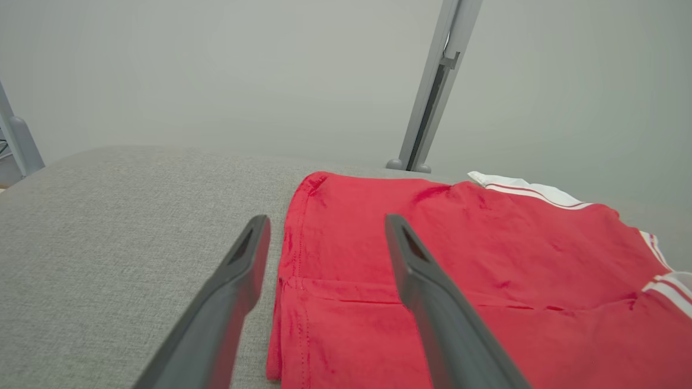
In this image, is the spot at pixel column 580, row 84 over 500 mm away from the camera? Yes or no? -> Yes
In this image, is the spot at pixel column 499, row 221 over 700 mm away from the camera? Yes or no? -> No
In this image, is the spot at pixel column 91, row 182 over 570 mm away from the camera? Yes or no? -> No
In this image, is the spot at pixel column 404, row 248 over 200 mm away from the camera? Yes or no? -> No
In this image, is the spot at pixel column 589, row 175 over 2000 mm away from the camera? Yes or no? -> No
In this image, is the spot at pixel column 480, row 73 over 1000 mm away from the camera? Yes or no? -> No
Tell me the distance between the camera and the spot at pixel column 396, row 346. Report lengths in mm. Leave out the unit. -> 170
